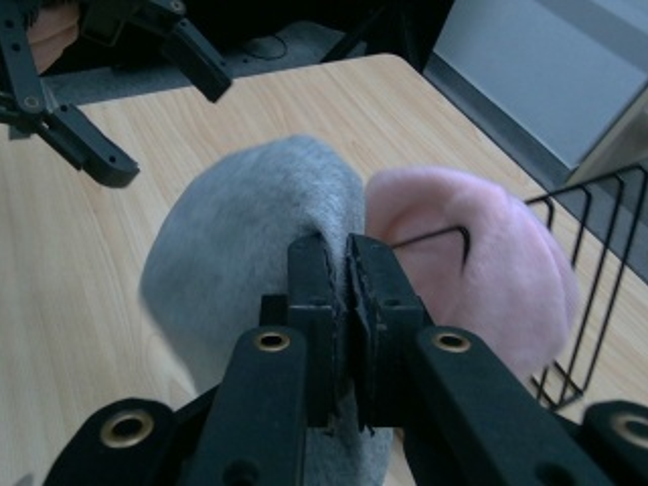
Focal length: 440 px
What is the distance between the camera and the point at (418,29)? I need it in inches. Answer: 59.4 in.
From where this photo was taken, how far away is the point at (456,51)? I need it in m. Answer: 1.693 m.
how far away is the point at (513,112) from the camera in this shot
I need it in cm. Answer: 157.6 cm.
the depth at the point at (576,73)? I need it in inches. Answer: 53.3 in.
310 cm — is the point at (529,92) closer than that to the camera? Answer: Yep.
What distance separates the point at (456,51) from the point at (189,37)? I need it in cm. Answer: 168.6 cm.
